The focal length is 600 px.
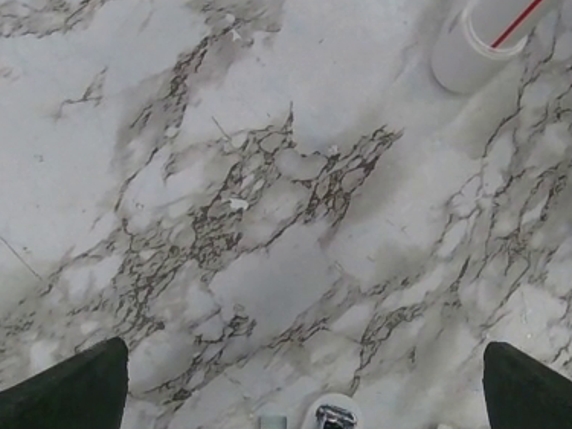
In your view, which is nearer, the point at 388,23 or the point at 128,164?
the point at 128,164

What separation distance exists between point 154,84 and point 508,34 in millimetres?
165

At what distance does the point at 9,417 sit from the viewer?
0.097 m

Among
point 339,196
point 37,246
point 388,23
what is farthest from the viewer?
point 388,23

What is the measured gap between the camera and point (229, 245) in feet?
0.950

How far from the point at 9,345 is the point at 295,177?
152mm

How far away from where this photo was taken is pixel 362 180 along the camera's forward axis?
0.305 meters

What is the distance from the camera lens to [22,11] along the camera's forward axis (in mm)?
304

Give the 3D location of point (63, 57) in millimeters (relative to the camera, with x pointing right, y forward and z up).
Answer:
(-105, 301, 74)

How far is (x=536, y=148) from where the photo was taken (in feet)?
1.051

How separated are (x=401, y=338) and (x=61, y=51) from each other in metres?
0.214

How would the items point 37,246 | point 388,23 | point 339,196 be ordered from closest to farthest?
point 37,246
point 339,196
point 388,23

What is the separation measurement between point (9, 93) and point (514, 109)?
254 millimetres

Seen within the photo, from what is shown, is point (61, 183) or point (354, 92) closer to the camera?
point (61, 183)

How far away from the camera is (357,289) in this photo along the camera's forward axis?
0.292 metres

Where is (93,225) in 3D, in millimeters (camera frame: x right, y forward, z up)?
(-88, 285, -6)

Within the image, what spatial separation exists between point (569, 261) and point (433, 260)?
0.077 metres

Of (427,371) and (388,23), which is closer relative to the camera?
(427,371)

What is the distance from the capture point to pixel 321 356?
0.283 m

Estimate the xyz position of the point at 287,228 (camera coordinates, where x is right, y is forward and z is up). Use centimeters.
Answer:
(0.1, 29.5, -0.7)

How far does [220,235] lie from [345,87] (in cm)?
10.0

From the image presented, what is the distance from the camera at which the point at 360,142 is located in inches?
12.16

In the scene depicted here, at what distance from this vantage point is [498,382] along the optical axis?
0.427 feet
